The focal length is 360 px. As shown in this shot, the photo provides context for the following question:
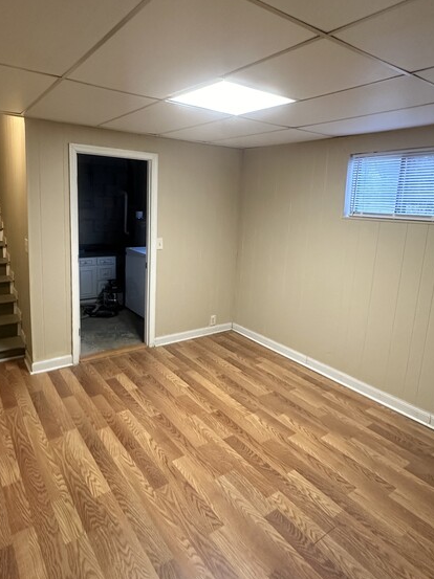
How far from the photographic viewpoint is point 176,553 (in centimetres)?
187

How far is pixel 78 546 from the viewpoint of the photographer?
73.3 inches

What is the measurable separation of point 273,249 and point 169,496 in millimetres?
2722

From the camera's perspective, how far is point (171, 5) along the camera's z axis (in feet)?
3.62

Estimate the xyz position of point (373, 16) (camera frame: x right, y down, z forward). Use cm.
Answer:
(51, -91, 114)

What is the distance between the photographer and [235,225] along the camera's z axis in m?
4.54

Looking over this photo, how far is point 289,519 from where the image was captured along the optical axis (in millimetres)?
2114

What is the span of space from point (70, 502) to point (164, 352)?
2.08m

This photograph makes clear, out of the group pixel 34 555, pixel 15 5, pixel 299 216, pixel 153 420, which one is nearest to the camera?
pixel 15 5

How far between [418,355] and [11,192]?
421 cm

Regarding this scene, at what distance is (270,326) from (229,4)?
3536 millimetres

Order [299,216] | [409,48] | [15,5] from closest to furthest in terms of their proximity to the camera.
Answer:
[15,5] → [409,48] → [299,216]

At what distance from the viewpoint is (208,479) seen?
7.71ft

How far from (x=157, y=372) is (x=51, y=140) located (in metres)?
2.37

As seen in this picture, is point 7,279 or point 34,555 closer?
point 34,555

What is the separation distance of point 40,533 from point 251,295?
317cm

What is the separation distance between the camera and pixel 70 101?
90.2 inches

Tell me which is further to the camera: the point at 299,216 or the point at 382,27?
the point at 299,216

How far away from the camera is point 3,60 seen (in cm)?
159

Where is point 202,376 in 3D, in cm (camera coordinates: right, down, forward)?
(-15, 82, 361)

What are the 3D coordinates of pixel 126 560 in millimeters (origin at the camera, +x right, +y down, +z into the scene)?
(-435, 1269, 1815)

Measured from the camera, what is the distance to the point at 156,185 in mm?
3763

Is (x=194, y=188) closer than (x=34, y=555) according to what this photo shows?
No
